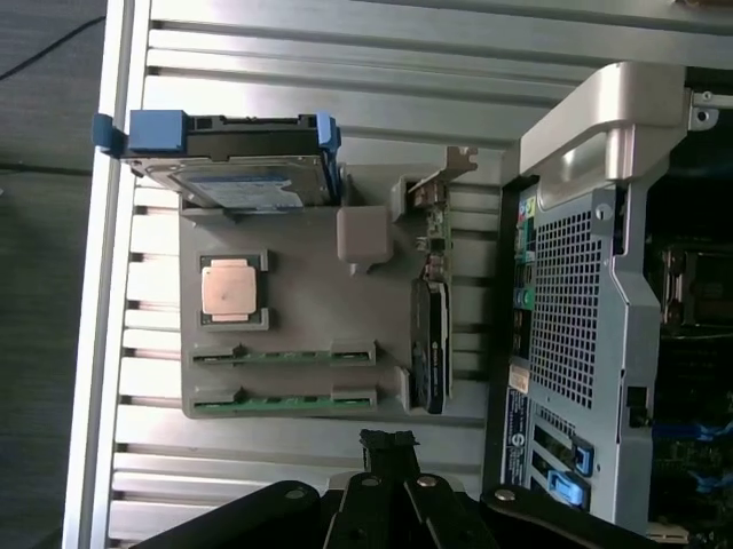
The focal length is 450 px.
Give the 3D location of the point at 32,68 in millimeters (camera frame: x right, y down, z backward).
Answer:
(-937, -597, -1255)

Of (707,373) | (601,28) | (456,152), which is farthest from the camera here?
(601,28)

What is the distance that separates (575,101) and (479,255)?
0.155m

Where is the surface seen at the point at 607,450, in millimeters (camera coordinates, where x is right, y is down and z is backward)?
(120, 85, -222)

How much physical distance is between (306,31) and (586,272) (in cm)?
30.4

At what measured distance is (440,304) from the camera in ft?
0.987

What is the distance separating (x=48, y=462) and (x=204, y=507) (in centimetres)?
113.9

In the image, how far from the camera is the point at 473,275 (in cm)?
38.1

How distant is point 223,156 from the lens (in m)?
0.226

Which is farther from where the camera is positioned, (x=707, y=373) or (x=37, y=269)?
(x=37, y=269)

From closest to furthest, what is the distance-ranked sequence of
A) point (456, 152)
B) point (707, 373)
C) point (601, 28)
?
point (456, 152) → point (707, 373) → point (601, 28)

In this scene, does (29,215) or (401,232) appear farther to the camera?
(29,215)

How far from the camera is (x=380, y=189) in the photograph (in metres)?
0.378

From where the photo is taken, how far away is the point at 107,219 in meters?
0.378

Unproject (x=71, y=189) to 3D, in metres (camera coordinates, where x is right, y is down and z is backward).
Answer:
(-0.815, -0.251, -1.237)

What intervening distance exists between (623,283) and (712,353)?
0.219 m

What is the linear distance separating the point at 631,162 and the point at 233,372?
1.024 ft

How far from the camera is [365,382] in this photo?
0.371 metres

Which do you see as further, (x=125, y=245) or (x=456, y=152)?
(x=125, y=245)

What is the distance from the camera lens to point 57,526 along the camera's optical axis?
1193 millimetres

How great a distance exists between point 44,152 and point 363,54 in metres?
1.247

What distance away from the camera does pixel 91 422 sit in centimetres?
37.3

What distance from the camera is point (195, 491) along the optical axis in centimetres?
37.1
